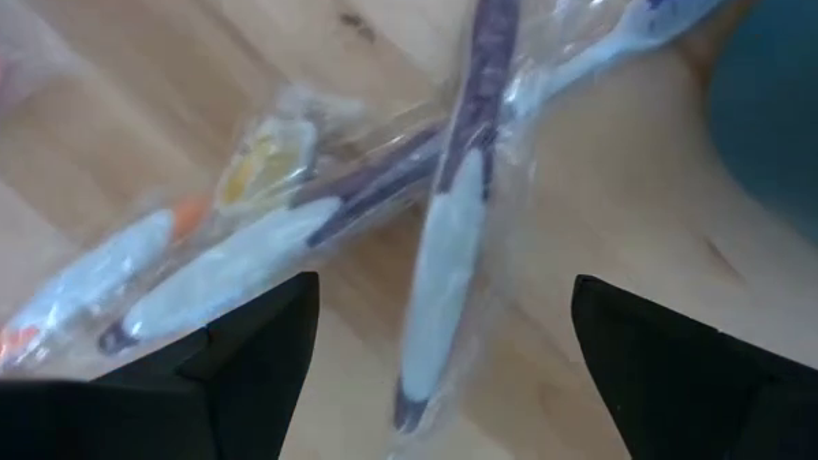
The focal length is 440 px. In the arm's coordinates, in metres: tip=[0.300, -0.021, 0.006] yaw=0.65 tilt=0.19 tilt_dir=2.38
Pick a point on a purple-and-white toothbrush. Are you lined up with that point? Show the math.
Purple-and-white toothbrush: pixel (439, 264)
Spot straight below the gripper: (448, 289)
Offset right in the image ~ -0.002 m
Offset up in the image ~ 0.007 m
Image right, in the arm's axes = (cos(yaw), sin(yaw)) = (cos(0.65), sin(0.65)) = (0.796, 0.605)
Image up, in the arm's axes = (-sin(yaw), cos(yaw)) = (-0.605, 0.796)
Move = offset right * image right + offset up * image up = -0.002 * (0.796, 0.605) + 0.007 * (-0.605, 0.796) = (-0.006, 0.004) m
New position = tip + move = (0.300, -0.021) + (-0.006, 0.004) = (0.294, -0.017) m
Distance to move = sqrt((-0.006)**2 + 0.004**2) = 0.007 m
Lined up (within 0.02 m)? 0.007 < 0.02, so yes
